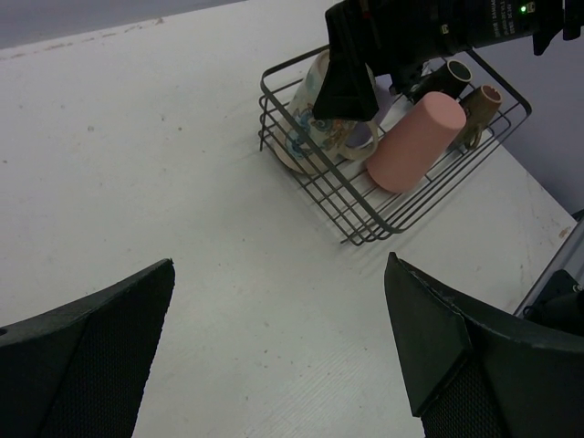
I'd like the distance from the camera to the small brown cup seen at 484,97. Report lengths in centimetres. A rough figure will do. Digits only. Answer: 56
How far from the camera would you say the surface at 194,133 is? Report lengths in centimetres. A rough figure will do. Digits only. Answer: 49
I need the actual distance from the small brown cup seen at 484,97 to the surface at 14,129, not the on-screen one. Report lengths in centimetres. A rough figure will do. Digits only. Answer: 65
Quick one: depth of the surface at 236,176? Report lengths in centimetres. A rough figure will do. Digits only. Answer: 48
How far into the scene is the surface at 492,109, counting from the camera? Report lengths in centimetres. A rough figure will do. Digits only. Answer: 57
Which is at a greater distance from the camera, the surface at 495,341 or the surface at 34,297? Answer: surface at 34,297
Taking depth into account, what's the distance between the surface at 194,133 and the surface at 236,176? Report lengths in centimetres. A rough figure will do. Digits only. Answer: 9
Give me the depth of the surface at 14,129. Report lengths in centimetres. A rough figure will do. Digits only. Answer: 41
